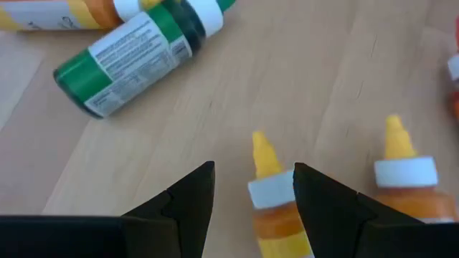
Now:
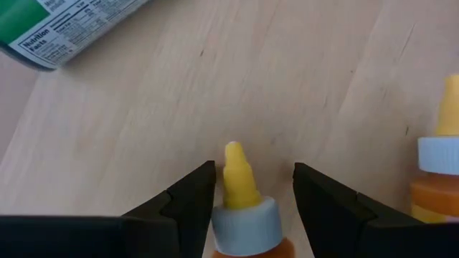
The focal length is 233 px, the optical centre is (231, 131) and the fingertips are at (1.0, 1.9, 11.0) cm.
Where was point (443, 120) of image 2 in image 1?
[388, 147]
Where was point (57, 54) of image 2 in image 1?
[111, 107]
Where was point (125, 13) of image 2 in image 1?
[157, 79]
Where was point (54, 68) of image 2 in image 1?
[103, 116]
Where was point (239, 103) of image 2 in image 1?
[239, 139]
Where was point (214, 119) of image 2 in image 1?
[221, 151]
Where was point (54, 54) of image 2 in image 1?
[108, 107]
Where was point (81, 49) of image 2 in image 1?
[124, 103]
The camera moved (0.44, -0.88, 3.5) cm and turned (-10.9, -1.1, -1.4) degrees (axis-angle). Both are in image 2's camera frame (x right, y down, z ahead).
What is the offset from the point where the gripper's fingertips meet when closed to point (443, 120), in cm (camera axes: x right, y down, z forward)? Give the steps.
In image 1: (388, 147)
Lens distortion: small
Corrected for the turn = (388, 147) rotated by (10.9, 1.1, 1.4) degrees = (395, 106)
Disparity in x = 395 - 443 = -48 px
Pixels from centre = 395 - 231 = 164 px
Depth = (focal length * move right - pixels from centre * move ahead) / disparity = (233 * 0.44 - 164 * 3.5) / (-48) = (102.52 - 574) / (-48) = -471.48 / (-48) = 9.8 cm
Right of the camera = (x - centre x) * depth / focal length = (443 - 231) * 9.8 / 233 = 8.9 cm
Down from the camera = (y - centre y) * depth / focal length = (120 - 131) * 9.8 / 233 = -0.5 cm
From the fingertips = (right, down, depth) - fingertips = (8.9, -0.5, 9.8) - (1.0, 1.9, 11.0) = (7.9, -2.4, -1.2) cm
Between the fingers? no
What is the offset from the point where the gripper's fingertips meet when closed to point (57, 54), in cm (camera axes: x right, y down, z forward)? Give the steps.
In image 1: (111, 107)
Lens distortion: small
Corrected for the turn = (111, 107) rotated by (10.9, 1.1, 1.4) degrees = (113, 58)
Disparity in x = 113 - 57 = 56 px
Pixels from centre = 113 - 231 = -118 px
Depth = (focal length * move right - pixels from centre * move ahead) / disparity = (233 * 0.44 - (-118) * 3.5) / 56 = (102.52 - (-413)) / 56 = 515.52 / 56 = 9.2 cm
Right of the camera = (x - centre x) * depth / focal length = (57 - 231) * 9.2 / 233 = -6.9 cm
Down from the camera = (y - centre y) * depth / focal length = (54 - 131) * 9.2 / 233 = -3.0 cm
From the fingertips = (right, down, depth) - fingertips = (-6.9, -3.0, 9.2) - (1.0, 1.9, 11.0) = (-7.9, -4.9, -1.8) cm
Between the fingers? no
